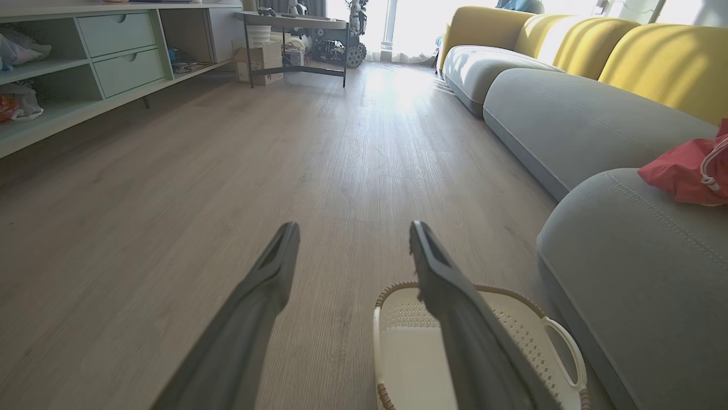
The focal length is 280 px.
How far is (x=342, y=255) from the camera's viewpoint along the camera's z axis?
75.9 cm

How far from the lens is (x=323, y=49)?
323.9 cm

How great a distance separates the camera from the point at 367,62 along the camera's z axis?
3.489m

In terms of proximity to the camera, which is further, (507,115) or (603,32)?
(603,32)

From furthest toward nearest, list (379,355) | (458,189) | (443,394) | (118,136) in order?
(118,136) > (458,189) > (443,394) > (379,355)

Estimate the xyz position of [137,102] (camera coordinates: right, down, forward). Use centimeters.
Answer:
(-136.7, -57.4, 165.3)

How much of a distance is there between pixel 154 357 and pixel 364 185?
77.2 centimetres

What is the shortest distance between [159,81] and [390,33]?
9.889 feet

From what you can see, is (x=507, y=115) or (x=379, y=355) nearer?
(x=379, y=355)

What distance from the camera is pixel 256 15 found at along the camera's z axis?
1.871 meters

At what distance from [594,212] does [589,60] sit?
1.686 m

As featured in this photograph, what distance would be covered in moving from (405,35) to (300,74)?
176.7 cm

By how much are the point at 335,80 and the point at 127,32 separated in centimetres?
164.8

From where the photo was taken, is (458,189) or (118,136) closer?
(458,189)

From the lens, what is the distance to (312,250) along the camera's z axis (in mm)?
765

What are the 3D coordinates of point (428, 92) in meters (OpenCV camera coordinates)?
(0.587, -0.909, 2.413)

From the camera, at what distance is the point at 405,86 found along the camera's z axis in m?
2.537

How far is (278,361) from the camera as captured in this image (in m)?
0.520

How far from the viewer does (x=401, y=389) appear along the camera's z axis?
437mm

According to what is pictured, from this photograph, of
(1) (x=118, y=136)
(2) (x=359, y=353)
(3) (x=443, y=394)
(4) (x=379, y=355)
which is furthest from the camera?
(1) (x=118, y=136)

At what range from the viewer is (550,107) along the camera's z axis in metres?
1.089

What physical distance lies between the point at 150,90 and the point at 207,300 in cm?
125.0

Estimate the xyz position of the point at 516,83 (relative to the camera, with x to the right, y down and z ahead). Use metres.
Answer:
(0.785, -0.569, 1.379)
